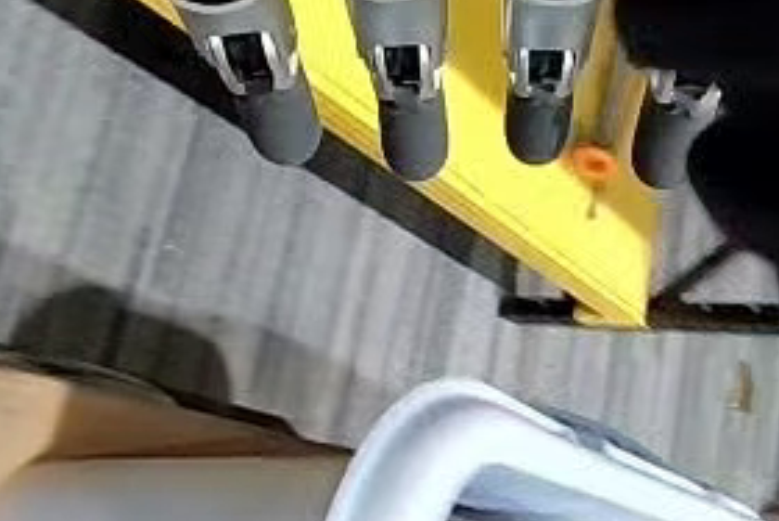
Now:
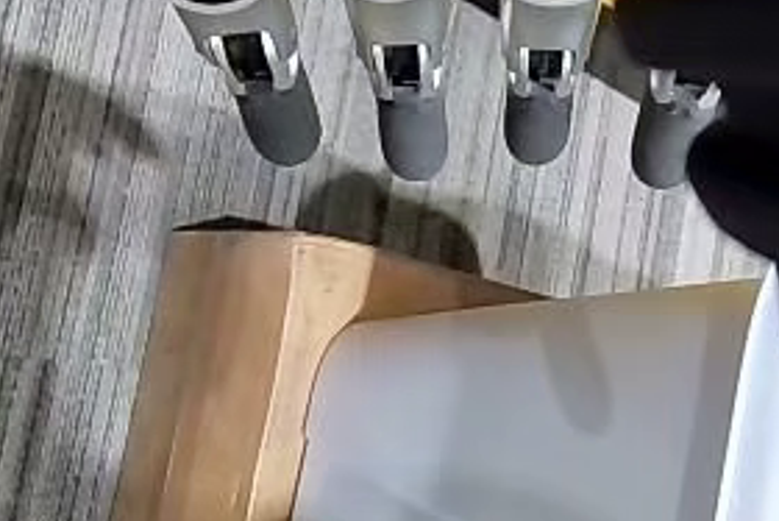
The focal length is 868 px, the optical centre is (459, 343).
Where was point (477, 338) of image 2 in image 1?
[135, 498]
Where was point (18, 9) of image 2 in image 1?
out of view
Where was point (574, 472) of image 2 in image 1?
out of view
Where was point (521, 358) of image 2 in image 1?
out of view
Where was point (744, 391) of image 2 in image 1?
out of view
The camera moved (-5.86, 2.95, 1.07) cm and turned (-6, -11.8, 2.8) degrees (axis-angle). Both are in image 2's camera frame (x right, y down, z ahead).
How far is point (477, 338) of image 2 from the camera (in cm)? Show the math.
In image 1: (135, 498)
Lens distortion: small
Corrected for the turn = (135, 498) rotated by (6, 11.8, -2.8) degrees = (335, 410)
Parallax in x = 335 - 477 = -142 px
Pixels from centre = 335 - 459 = -124 px
Depth = (focal length * move right - pixels from centre * move ahead) / parallax = (868 * (-5.86) - (-124) * 1.07) / (-142) = (-5086.48 - (-132.68)) / (-142) = -4953.8 / (-142) = 34.9 cm
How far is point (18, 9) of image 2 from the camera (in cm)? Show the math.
In image 1: out of view, so can't triangulate
Estimated depth ≈ 50.6 cm
